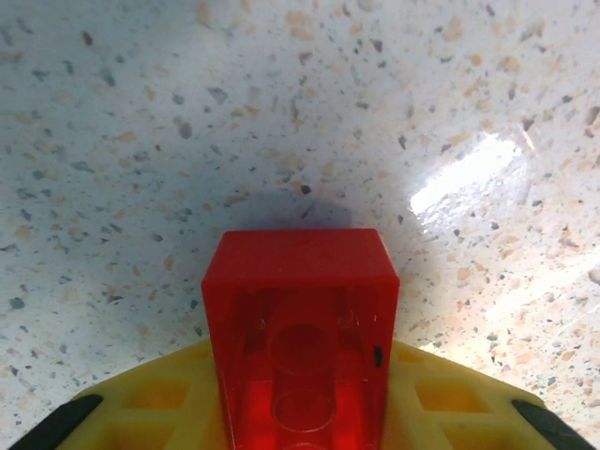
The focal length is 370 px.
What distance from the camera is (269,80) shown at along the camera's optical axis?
0.226 ft

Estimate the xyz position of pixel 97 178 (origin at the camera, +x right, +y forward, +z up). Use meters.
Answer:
(-0.043, 0.076, 0.010)

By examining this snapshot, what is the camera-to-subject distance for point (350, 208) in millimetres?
79

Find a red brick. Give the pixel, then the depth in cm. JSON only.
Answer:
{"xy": [298, 309], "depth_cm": 5.9}

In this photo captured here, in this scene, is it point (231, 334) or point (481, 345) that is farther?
point (481, 345)

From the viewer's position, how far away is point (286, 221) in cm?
8.0

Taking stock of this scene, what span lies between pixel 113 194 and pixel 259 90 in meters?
0.038

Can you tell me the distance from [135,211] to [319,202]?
0.131 feet

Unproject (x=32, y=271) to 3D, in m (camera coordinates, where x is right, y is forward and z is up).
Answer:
(-0.063, 0.085, -0.011)

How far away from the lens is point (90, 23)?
0.213ft

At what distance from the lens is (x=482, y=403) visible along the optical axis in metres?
0.060

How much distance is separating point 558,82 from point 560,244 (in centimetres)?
3.6

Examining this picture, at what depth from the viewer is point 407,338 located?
0.306ft

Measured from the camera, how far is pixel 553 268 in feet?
0.280

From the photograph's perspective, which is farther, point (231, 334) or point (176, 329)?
point (176, 329)

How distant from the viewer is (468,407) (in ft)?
0.204

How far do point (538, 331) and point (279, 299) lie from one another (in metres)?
0.074
